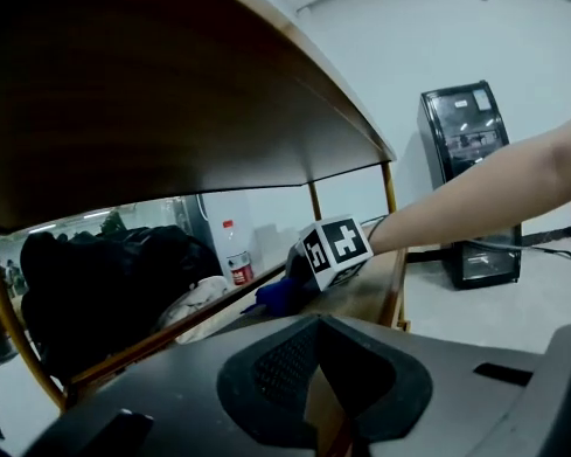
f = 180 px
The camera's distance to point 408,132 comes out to 926 millimetres.
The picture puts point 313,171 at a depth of 342 millimetres.
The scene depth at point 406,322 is 411 millimetres.
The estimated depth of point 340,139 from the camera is 167 millimetres.
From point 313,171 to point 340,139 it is 176 millimetres.
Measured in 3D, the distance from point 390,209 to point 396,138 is 931 millimetres.
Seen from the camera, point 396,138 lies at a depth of 979 millimetres.
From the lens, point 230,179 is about 263 millimetres away.
